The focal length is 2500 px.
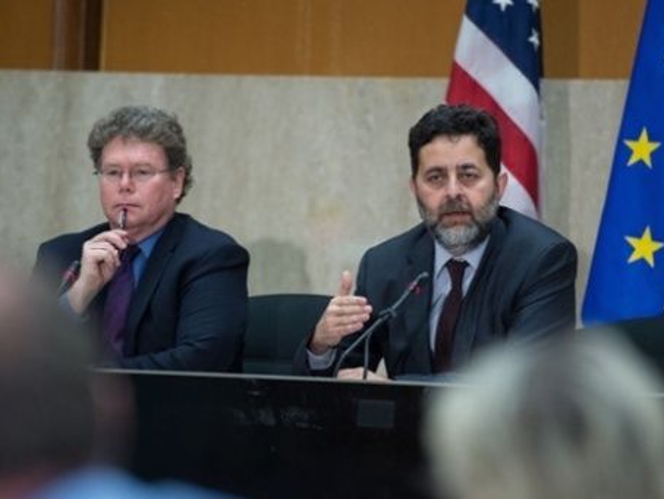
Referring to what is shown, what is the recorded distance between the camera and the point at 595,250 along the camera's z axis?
28.7 ft

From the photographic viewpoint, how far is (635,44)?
32.5 feet

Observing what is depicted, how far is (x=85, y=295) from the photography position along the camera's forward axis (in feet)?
22.0

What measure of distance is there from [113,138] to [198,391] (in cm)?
298

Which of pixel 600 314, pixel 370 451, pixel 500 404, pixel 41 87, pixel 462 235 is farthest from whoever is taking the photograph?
pixel 41 87

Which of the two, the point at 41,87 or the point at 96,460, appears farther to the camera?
the point at 41,87

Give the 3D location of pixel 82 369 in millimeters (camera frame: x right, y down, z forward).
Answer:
(-180, 86, 1807)

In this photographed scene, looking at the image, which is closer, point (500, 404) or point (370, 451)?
point (500, 404)

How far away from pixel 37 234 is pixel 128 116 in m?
2.78

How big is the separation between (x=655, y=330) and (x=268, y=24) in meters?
3.79

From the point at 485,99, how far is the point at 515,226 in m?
1.97

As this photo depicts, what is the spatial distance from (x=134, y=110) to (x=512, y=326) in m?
1.47

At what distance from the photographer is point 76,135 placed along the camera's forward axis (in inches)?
397

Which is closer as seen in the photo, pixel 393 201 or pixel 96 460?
pixel 96 460

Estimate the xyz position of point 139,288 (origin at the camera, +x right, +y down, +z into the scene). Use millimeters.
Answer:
(-536, 108, 6978)

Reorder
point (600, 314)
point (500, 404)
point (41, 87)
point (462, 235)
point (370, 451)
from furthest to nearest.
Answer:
point (41, 87) → point (600, 314) → point (462, 235) → point (370, 451) → point (500, 404)

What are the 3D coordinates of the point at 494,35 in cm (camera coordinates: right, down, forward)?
(59, -77, 902)

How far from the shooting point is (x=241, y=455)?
170 inches

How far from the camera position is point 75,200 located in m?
10.1

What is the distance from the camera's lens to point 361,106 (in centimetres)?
985

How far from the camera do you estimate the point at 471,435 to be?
1774 mm

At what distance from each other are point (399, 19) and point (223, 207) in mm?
1064

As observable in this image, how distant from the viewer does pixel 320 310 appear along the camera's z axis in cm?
761
